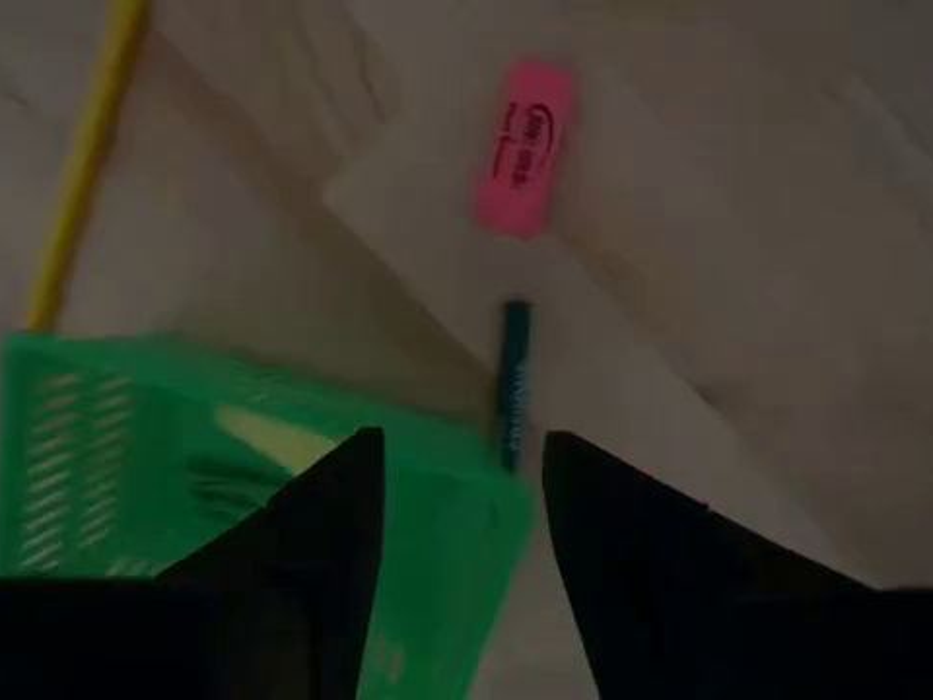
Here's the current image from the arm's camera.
If the photo were flipped upside down, which of the pink eraser or the short dark crayon would end up nearer the top edge? -> the short dark crayon
Sliding a ruler held flat across the picture from its bottom edge upward, which of the pink eraser or the short dark crayon does the ruler reach first? -> the short dark crayon
